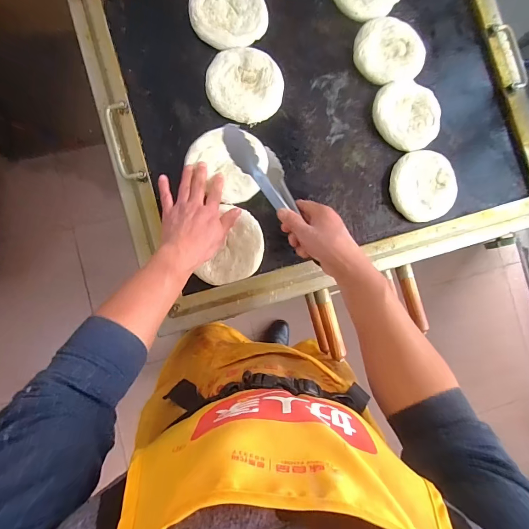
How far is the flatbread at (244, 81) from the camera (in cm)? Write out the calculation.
Endpoints: (205, 86), (284, 86)
Real size ≈ 14.1 cm
Size in pixels = 284 - 205 = 79 px
Focal length ≈ 350 px
Distance = focal length · real size / size in pixels = 350 · 14.1 / 79 = 62.5 cm
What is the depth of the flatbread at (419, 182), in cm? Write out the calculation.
Endpoints: (423, 150), (423, 222)
Real size ≈ 13.4 cm
Size in pixels = 222 - 150 = 72 px
Distance = focal length · real size / size in pixels = 350 · 13.4 / 72 = 65.1 cm
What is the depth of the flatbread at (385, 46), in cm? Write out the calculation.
Endpoints: (353, 50), (426, 50)
Real size ≈ 13.7 cm
Size in pixels = 426 - 353 = 73 px
Distance = focal length · real size / size in pixels = 350 · 13.7 / 73 = 65.7 cm
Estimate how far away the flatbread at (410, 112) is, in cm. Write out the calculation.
Endpoints: (407, 82), (407, 152)
Real size ≈ 13.1 cm
Size in pixels = 152 - 82 = 70 px
Distance = focal length · real size / size in pixels = 350 · 13.1 / 70 = 65.5 cm
